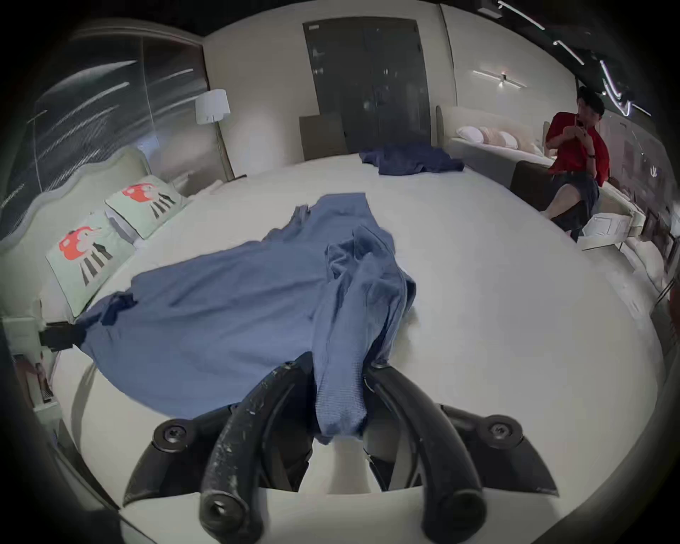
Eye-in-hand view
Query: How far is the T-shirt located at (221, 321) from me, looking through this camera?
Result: about 0.22 m
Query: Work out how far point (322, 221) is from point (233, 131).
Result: about 2.74 m
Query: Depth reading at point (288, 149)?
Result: about 2.23 m
